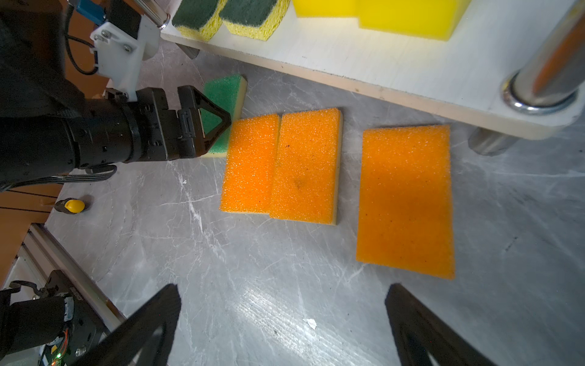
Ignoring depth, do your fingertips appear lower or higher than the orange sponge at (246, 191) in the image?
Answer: The fingertips are lower in the image.
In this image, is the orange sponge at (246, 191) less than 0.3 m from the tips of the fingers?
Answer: yes
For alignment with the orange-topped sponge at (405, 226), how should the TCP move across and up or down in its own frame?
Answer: The sideways and vertical offset from the gripper's axis to the orange-topped sponge at (405, 226) is 0.10 m to the right and 0.02 m down.
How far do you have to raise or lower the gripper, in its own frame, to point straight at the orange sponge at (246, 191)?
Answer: The up/down offset of the orange sponge at (246, 191) from the tool axis, in the gripper's own frame, is 0.04 m down.
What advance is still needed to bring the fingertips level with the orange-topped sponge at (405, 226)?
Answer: Only counting the approach direction, the orange-topped sponge at (405, 226) is forward of the fingertip plane by 0.07 m.
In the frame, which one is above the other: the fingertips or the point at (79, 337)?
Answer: The fingertips appear above the point at (79, 337) in the frame.
